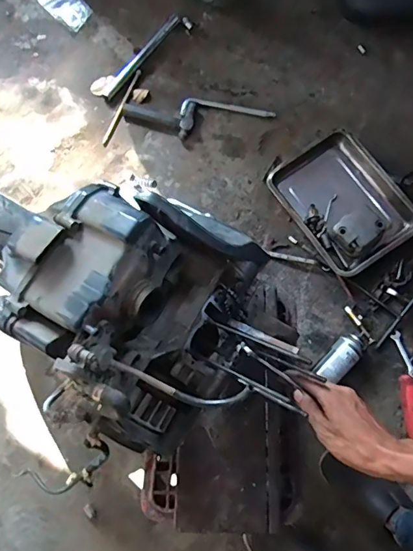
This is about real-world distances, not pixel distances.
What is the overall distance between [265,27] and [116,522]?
54.13 inches

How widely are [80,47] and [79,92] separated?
0.149 metres

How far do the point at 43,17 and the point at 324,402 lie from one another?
1.337 m

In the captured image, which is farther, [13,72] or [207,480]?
[13,72]

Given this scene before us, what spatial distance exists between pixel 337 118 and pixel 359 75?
4.87 inches

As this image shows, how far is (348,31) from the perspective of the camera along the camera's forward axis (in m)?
1.287

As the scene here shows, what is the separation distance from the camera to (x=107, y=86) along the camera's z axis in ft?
4.060

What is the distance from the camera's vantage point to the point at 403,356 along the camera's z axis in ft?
3.482

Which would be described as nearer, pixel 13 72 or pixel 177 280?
pixel 177 280

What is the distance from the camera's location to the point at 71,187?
3.922 ft

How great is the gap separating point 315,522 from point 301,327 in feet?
1.458

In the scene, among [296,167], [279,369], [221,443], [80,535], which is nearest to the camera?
[279,369]

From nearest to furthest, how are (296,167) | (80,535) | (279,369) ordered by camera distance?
(279,369), (80,535), (296,167)

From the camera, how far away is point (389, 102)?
121.9cm

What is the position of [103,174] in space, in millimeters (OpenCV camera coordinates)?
(-285, -279, 1211)

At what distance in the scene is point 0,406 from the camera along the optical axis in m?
1.054

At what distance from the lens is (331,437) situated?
20.41 inches

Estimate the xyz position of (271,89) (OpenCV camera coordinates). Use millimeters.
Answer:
(187, -534, 1260)

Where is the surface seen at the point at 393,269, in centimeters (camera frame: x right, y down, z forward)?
(47.2, -1.4, 110.8)

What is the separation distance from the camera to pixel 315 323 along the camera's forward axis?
3.657ft

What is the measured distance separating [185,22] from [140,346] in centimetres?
108.5

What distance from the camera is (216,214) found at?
1.179 metres

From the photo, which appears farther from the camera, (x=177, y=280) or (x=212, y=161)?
(x=212, y=161)
